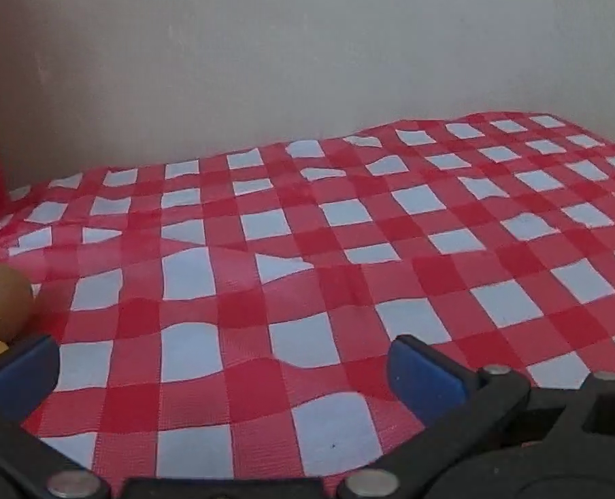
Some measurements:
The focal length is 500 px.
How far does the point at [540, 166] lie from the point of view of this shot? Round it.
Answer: 40 centimetres.
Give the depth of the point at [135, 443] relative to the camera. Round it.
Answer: Approximately 19 centimetres.
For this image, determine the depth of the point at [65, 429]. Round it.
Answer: Somewhere near 19 centimetres.
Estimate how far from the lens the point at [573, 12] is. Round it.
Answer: 49 centimetres, roughly.
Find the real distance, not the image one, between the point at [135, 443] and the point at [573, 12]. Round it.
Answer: Just about 61 centimetres.
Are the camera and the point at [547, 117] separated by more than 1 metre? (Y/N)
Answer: N
